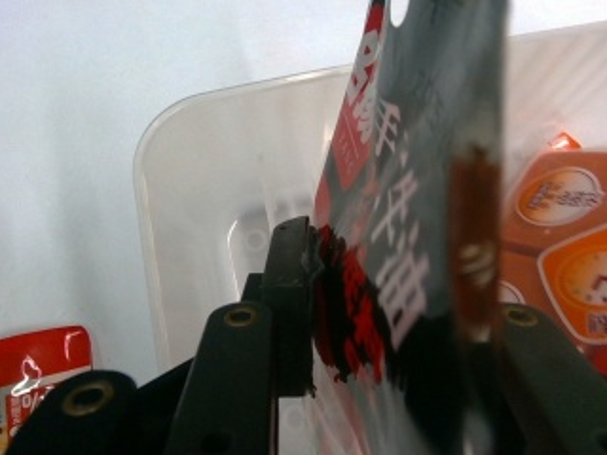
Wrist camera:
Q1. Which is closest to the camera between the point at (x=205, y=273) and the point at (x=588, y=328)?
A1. The point at (x=588, y=328)

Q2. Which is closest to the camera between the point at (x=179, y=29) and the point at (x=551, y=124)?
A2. The point at (x=551, y=124)

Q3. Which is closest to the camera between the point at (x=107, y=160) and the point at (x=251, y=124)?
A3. The point at (x=251, y=124)

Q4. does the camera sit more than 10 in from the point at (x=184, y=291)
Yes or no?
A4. No

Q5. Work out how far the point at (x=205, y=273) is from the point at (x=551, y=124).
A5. 8.0 in

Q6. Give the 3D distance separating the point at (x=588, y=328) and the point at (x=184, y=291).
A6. 6.8 in

